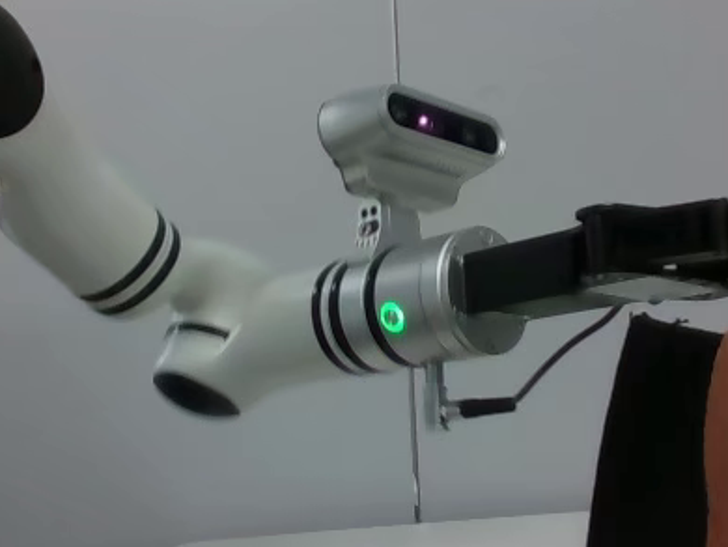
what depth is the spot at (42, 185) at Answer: 48.8 cm
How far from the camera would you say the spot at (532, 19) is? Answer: 83.9 cm
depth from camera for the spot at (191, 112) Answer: 82.3 cm
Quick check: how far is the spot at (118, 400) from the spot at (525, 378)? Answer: 30.4 cm
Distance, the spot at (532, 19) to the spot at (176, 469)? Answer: 42.5 cm
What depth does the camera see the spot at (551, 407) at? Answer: 86.3 cm
